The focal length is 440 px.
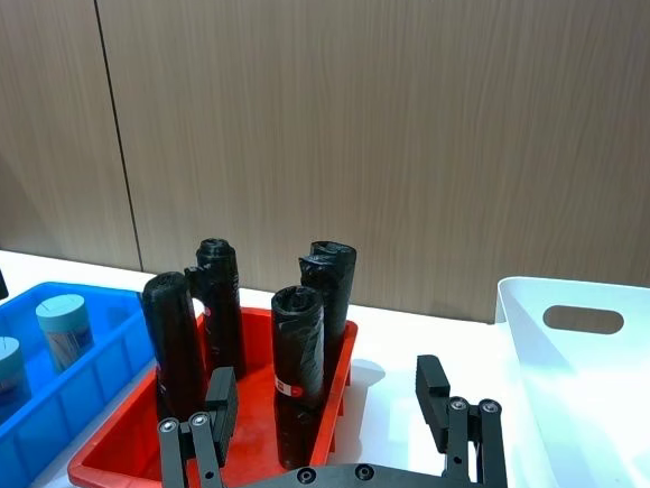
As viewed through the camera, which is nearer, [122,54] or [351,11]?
[351,11]

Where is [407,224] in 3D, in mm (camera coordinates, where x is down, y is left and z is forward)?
(-26, -110, 595)

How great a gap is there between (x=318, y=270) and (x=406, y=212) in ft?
0.692

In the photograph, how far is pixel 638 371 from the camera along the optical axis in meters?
0.477

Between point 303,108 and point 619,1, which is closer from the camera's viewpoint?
point 619,1

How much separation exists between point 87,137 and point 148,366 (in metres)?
0.397

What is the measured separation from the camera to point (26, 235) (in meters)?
0.815

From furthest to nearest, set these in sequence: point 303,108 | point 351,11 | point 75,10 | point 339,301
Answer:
1. point 75,10
2. point 303,108
3. point 351,11
4. point 339,301

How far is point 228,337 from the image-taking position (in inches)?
18.68

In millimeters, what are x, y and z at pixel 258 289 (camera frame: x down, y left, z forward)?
(73, 107, 707)

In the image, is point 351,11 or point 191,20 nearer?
point 351,11

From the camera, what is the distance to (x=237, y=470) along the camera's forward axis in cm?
39.2

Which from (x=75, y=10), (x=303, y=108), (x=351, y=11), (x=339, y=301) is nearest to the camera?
(x=339, y=301)

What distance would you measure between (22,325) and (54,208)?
308mm

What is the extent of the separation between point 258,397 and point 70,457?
18.1 cm

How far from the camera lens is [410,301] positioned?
636 mm

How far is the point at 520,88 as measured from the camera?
49.6cm

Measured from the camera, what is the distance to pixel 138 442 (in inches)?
14.75

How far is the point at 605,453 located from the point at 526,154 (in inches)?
12.55

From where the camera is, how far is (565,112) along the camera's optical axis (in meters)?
0.492

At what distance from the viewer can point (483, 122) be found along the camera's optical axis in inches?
20.50

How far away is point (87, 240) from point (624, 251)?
32.15 inches

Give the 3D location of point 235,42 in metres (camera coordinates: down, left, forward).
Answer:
(-0.266, 0.117, 0.571)
